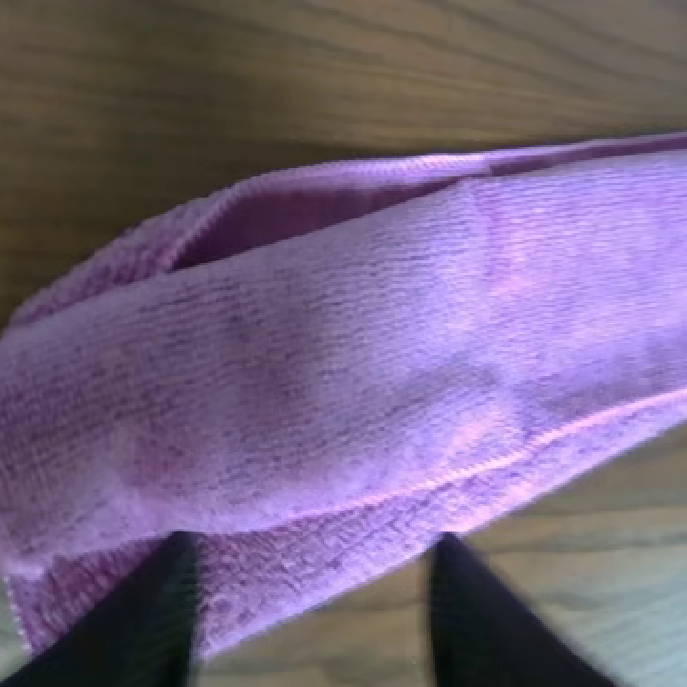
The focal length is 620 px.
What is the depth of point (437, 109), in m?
0.20
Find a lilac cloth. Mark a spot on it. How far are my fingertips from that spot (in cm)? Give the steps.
Where the fingertips would meet: pixel (301, 565), depth ≈ 9.5 cm
Lilac cloth: pixel (376, 340), depth ≈ 14.7 cm
Ahead = object depth − fingertip depth = 14.7 − 9.5 = 5.2 cm
Right of the fingertips ≈ 1.7 cm
Down from the fingertips ≈ -3.5 cm
Total distance = √(ahead² + right² + down²) = √(5.2² + 1.7² + (-3.5)²) = 6.5 cm
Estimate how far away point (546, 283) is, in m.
0.19
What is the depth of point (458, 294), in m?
0.16
